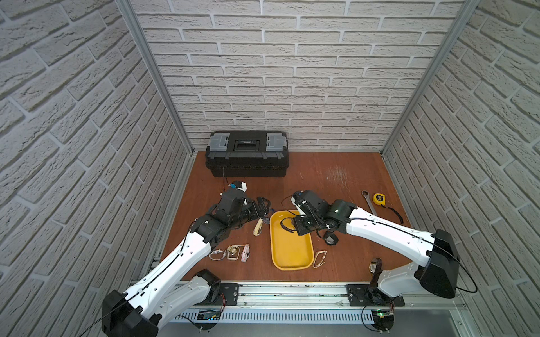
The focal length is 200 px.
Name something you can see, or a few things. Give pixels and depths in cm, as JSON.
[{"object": "cream oval face watch", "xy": [319, 260], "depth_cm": 83.4}, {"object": "brown leather strap watch", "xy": [375, 266], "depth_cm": 78.0}, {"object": "black digital watch", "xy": [330, 238], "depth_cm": 84.7}, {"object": "black plastic toolbox", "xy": [240, 153], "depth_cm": 97.3}, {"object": "pink white strap watch", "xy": [245, 254], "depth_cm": 81.7}, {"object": "yellow tape measure", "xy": [379, 199], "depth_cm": 99.7}]
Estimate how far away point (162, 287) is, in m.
0.423
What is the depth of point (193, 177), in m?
1.109
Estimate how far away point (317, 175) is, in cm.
112.5
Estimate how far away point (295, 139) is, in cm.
121.7
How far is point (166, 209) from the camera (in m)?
1.026
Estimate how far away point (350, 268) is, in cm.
82.4
